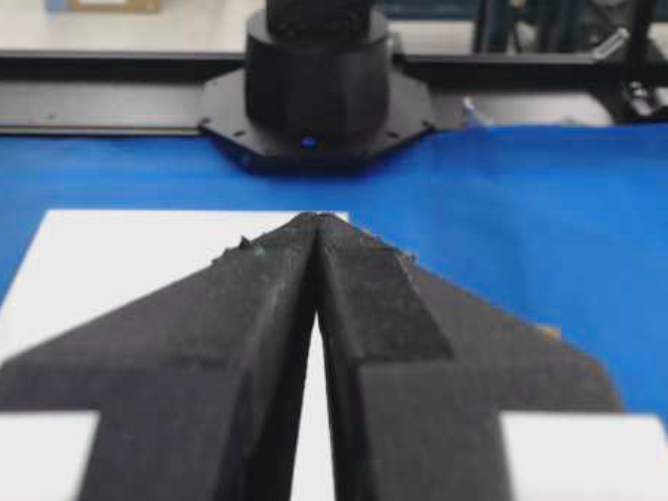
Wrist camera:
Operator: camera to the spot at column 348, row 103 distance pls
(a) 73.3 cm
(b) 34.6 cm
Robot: (a) 73.3 cm
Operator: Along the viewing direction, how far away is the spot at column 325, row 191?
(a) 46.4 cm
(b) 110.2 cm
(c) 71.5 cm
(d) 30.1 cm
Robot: (c) 71.5 cm
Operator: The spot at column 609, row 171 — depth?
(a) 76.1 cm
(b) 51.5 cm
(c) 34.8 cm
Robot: (a) 76.1 cm
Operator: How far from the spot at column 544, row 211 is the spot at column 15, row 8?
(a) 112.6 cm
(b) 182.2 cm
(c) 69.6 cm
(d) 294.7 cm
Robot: (d) 294.7 cm
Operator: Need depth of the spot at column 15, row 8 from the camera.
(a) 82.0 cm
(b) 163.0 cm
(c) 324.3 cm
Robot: (c) 324.3 cm
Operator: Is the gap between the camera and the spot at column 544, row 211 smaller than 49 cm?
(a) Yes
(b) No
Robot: (b) No
